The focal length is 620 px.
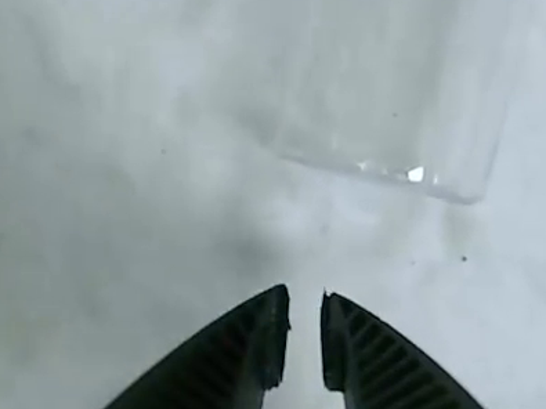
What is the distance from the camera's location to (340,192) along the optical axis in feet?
0.49

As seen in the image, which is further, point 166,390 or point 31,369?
point 31,369

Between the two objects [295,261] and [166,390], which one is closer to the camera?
[166,390]

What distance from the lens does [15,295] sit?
155 mm

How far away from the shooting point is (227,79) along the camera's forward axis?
0.488 ft

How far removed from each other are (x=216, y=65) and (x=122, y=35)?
2.2cm

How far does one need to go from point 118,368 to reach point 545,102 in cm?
12.1

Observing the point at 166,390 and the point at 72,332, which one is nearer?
the point at 166,390

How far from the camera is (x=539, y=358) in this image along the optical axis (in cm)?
14.7

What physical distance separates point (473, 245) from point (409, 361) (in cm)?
4.8

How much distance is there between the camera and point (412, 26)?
0.14 metres

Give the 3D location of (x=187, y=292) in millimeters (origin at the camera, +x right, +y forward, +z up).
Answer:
(-21, 152, -21)

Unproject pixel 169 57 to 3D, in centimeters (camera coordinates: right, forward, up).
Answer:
(-2.3, 14.9, 3.4)

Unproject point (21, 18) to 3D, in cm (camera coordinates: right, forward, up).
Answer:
(-5.6, 15.1, 4.2)

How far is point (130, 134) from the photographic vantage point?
151 mm

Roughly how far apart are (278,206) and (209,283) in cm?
2.5

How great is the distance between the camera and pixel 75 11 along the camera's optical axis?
0.15m

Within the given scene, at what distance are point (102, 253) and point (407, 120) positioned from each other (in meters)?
0.08

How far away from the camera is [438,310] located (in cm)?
14.8

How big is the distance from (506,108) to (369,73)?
0.110ft

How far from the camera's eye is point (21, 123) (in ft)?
0.50
